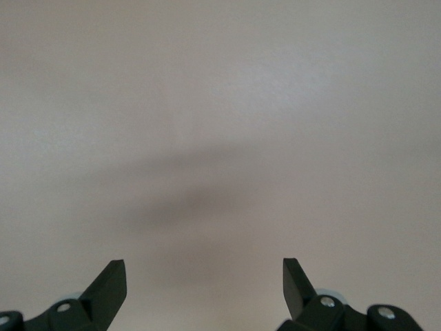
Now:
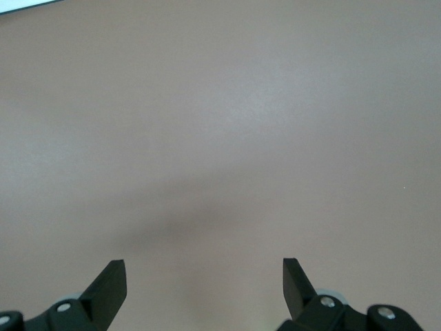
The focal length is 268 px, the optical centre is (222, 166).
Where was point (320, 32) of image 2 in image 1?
out of view
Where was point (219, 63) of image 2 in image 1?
[266, 37]
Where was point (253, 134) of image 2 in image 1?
[303, 127]
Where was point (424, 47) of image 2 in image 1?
out of view
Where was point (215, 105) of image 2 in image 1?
[258, 90]
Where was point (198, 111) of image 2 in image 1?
[238, 97]
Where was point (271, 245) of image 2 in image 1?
[316, 259]
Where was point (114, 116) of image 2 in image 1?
[136, 102]
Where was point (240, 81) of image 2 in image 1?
[292, 60]
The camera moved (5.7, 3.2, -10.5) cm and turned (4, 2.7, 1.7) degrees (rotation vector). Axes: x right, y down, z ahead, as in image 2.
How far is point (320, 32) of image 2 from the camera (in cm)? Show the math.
Match in image 1: out of view, so can't triangulate
Depth by eye ≈ 59.5 cm
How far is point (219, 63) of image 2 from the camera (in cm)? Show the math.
Match in image 1: (266, 37)
Lens distortion: small
Corrected for the turn = (266, 37) rotated by (-4, -2.7, -1.7) degrees = (249, 59)
Parallax in x = 249 - 219 = 30 px
Pixels from centre = 249 - 222 = 27 px
Depth = (focal length × move right - pixels from centre × move ahead) / parallax = (268 × 5.7 - 27 × (-10.5)) / 30 = (1527.6 - (-283.5)) / 30 = 1811.1 / 30 = 60.4 cm
